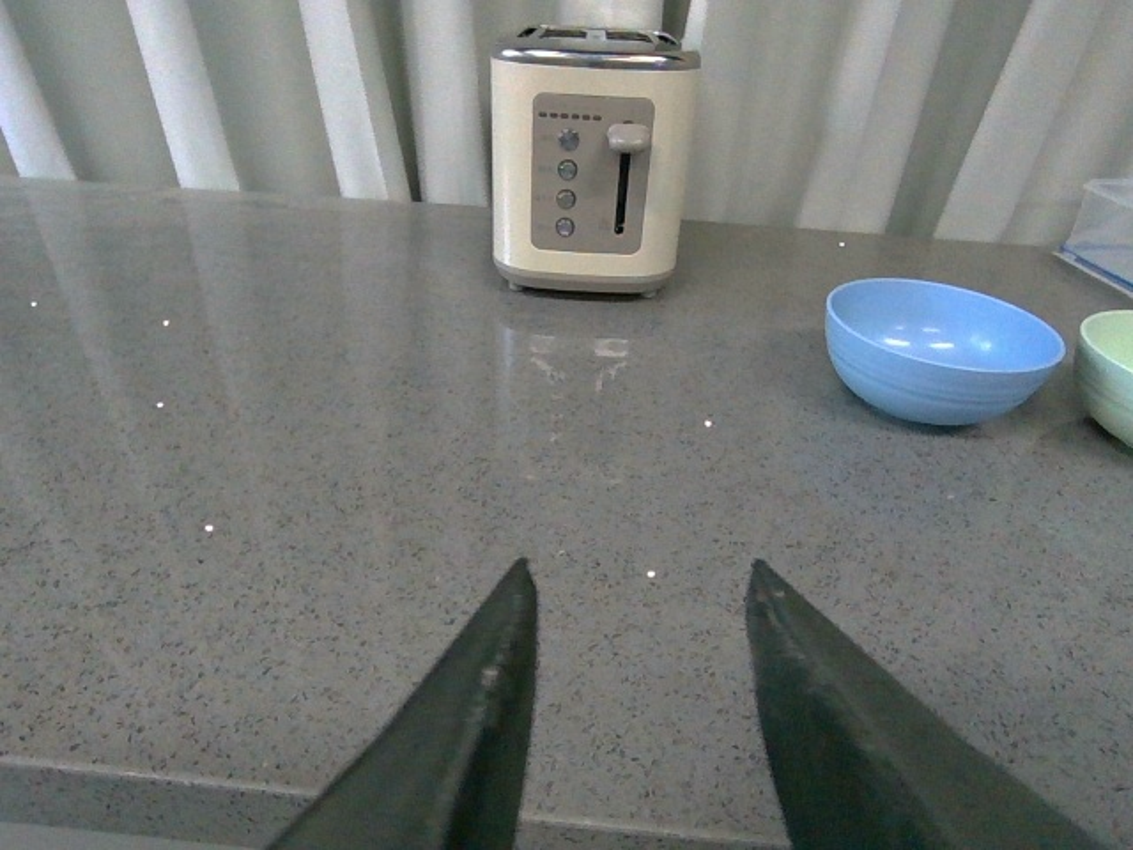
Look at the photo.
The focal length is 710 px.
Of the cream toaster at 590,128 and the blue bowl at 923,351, the cream toaster is taller.
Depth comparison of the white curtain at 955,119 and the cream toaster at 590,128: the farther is the white curtain.
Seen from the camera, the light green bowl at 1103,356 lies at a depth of 39.9 cm.
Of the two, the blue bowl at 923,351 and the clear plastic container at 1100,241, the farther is the clear plastic container.
